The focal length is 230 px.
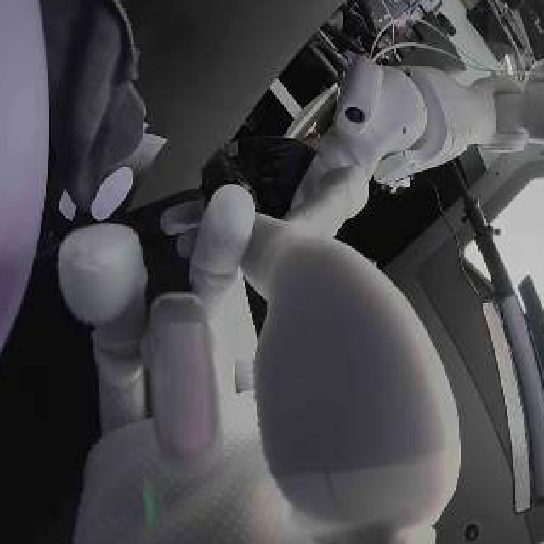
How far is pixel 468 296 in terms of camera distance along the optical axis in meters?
1.59

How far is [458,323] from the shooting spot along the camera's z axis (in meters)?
1.53

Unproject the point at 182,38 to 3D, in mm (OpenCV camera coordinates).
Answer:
(-102, -216, 200)

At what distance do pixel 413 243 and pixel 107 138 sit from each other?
3.36m

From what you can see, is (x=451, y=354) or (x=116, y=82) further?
(x=451, y=354)

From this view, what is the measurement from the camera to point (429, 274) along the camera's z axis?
2.19m

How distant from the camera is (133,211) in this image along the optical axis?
1.293 ft

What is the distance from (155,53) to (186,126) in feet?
0.55

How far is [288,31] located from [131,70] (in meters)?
0.35

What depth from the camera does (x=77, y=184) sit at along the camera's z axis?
16.4 cm

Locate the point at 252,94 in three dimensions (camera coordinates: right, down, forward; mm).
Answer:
(-44, -318, 454)

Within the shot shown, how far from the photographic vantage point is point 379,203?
2745 mm

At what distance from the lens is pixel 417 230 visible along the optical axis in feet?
9.03

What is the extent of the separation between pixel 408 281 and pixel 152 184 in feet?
8.96

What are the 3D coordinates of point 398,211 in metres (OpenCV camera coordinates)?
(1.680, -0.654, 2.732)

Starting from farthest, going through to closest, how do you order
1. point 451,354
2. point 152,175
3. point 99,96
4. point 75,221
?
point 451,354, point 152,175, point 75,221, point 99,96

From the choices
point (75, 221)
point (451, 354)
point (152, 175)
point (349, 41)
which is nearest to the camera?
point (75, 221)

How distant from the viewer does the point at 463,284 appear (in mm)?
1708

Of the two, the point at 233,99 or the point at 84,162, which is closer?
the point at 84,162

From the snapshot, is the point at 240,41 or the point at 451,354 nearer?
the point at 240,41

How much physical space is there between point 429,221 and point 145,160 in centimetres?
335.8

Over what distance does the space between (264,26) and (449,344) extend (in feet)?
6.70

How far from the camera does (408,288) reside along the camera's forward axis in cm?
233.2
